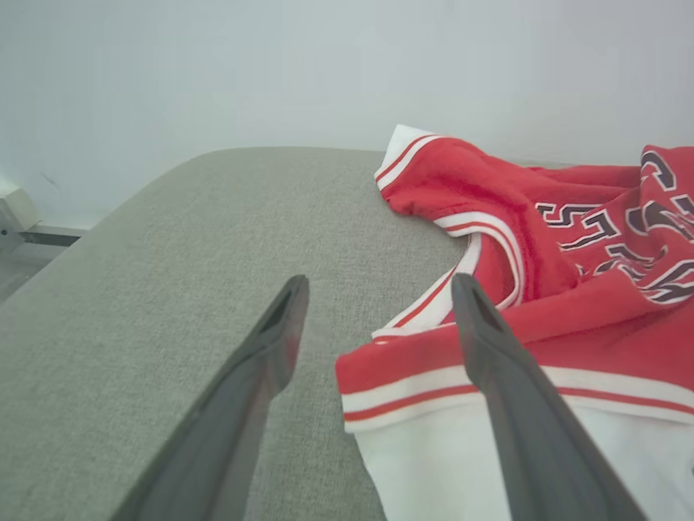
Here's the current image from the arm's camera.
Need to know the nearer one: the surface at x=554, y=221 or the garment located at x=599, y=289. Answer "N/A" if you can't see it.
garment located at x=599, y=289
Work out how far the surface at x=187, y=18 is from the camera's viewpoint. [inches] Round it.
21
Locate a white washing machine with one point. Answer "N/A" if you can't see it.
N/A
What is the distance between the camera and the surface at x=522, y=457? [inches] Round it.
2
